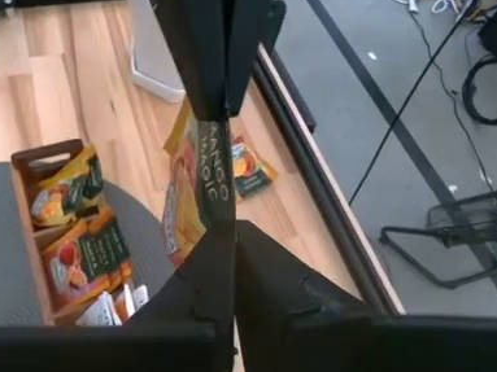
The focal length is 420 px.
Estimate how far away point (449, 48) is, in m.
2.075
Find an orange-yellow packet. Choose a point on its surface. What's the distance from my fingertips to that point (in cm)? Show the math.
Where the fingertips would meet: at (232, 238), depth ≈ 10.9 cm
Orange-yellow packet: at (72, 257), depth ≈ 38.3 cm
Ahead = object depth - fingertip depth = 38.3 - 10.9 = 27.4 cm
Right of the fingertips ≈ -11.9 cm
Down from the fingertips ≈ 6.4 cm
Total distance = sqrt(ahead^2 + right^2 + down^2) = sqrt(27.4^2 + (-11.9)^2 + 6.4^2) = 30.6 cm
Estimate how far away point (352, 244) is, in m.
0.465
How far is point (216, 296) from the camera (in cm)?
6.6
